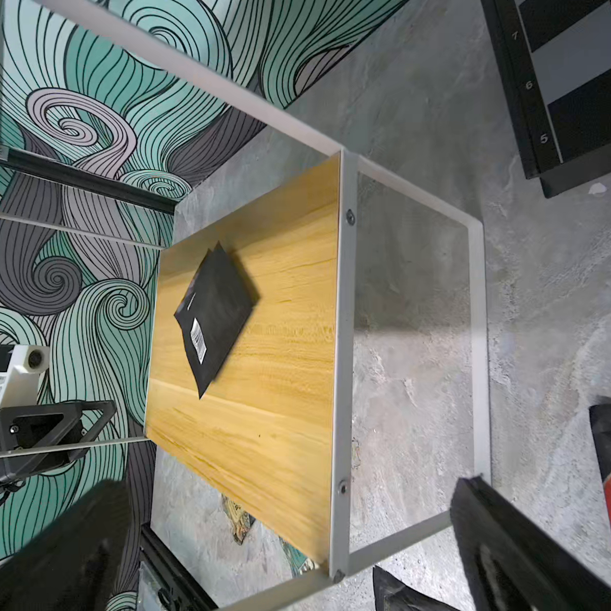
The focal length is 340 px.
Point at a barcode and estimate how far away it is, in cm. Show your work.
Location: (194, 332)
Opposite edges: (192, 322), (203, 359)
Size in the image = sqrt((203 - 192)**2 + (359 - 322)**2) = 39 px
Actual size ~ 3.2 cm
Distance = focal length * actual size / size in the image = 340 * 3.2 / 39 = 27.9 cm
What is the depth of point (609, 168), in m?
0.211
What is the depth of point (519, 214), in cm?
25.6
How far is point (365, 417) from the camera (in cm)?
34.1
